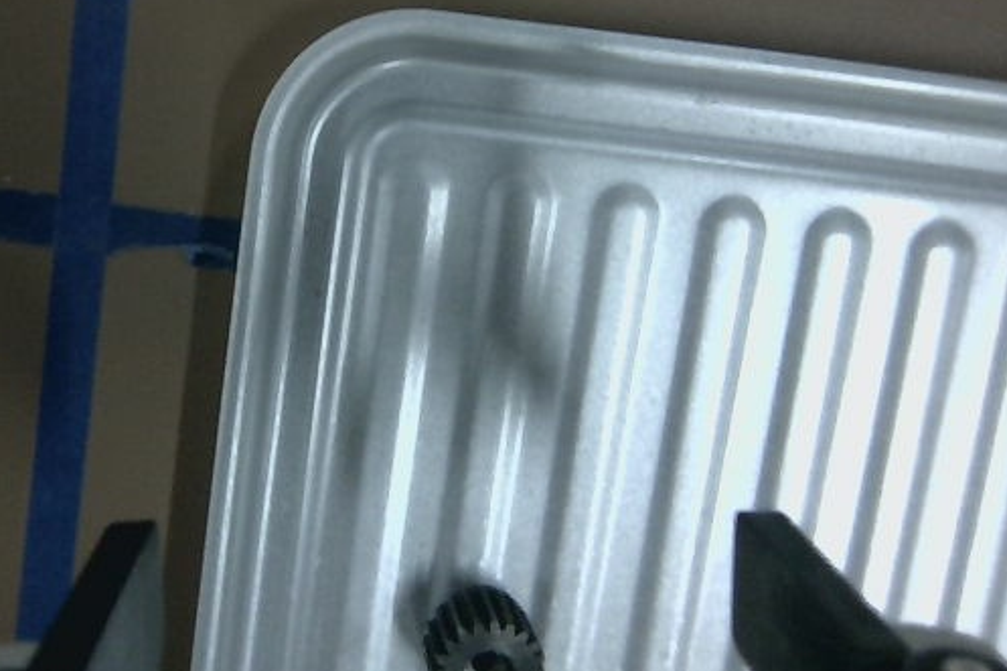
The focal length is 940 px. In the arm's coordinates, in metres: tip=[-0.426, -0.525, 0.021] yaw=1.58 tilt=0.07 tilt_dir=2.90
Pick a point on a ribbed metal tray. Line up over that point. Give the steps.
Ribbed metal tray: pixel (590, 294)
Where the gripper would land: (430, 491)
Gap right in the picture ≈ 0.031 m
Gap up in the picture ≈ 0.038 m
Picture right, in the arm's axes = (cos(yaw), sin(yaw)) = (cos(1.58), sin(1.58)) = (-0.009, 1.000)
Picture up, in the arm's axes = (-sin(yaw), cos(yaw)) = (-1.000, -0.009)
Move = gap right × picture right + gap up × picture up = 0.031 × (-0.009, 1.000) + 0.038 × (-1.000, -0.009) = (-0.038, 0.031) m
New position = tip + move = (-0.426, -0.525) + (-0.038, 0.031) = (-0.464, -0.494) m
Distance to move = √((-0.038)² + 0.031²) = 0.049 m
Lined up already (within 0.02 m)? 0.049 ≥ 0.02, so no
